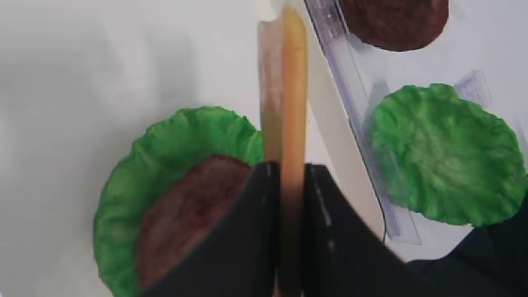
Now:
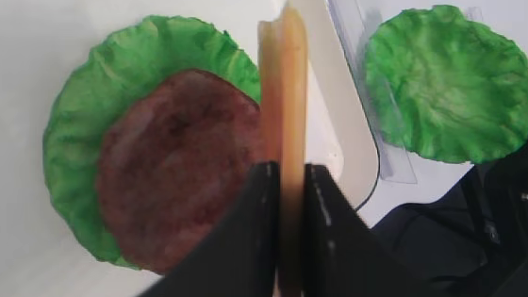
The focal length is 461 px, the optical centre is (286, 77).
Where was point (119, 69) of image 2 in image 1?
[155, 157]
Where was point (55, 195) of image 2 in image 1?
[102, 268]
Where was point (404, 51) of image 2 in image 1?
[406, 121]
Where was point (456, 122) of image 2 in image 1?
[457, 187]
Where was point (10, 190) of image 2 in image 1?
[64, 262]
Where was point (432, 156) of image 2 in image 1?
[436, 217]
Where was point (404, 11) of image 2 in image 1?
[405, 87]
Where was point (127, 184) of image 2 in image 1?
[161, 260]
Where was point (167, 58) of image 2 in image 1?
[195, 144]
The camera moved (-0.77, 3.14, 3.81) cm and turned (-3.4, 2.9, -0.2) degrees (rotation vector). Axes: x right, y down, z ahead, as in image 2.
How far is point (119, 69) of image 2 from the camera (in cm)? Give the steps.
Match in image 1: (155, 157)
Lens distortion: small
Corrected for the turn = (155, 157) rotated by (3.4, -2.9, 0.2) degrees = (130, 130)
Disparity in y = 130 - 69 = 61 px
Pixels from centre = 130 - 77 = 53 px
Depth = (focal length × move down - pixels from centre × move ahead) / disparity = (461 × 3.14 - 53 × 3.81) / 61 = (1447.54 - 201.93) / 61 = 1245.61 / 61 = 20.4 cm
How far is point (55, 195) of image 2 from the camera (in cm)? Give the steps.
Match in image 1: (102, 268)
Lens distortion: small
Corrected for the turn = (102, 268) rotated by (3.4, -2.9, 0.2) degrees = (78, 240)
Disparity in y = 240 - 195 = 45 px
Pixels from centre = 240 - 77 = 163 px
Depth = (focal length × move down - pixels from centre × move ahead) / disparity = (461 × 3.14 - 163 × 3.81) / 45 = (1447.54 - 621.03) / 45 = 826.51 / 45 = 18.4 cm
